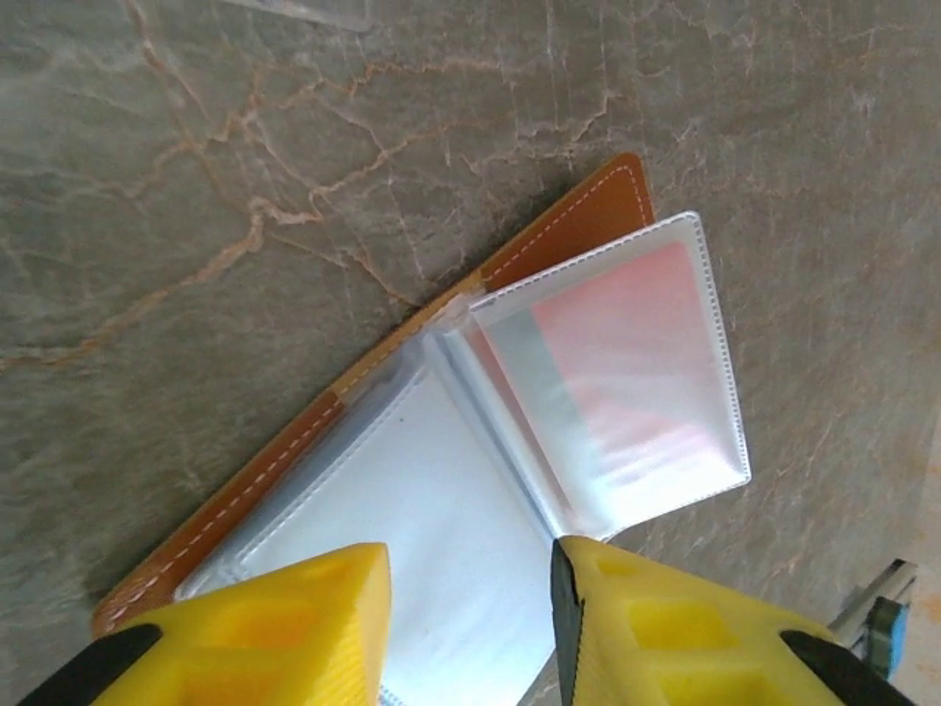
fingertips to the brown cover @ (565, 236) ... Right 0.9 inches, up 1.4 inches, forward 3.0 inches.
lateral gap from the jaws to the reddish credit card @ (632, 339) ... Right 1.5 inches.
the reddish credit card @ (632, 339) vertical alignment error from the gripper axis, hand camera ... Up 0.6 inches.
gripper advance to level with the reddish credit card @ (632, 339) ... 2.3 inches.
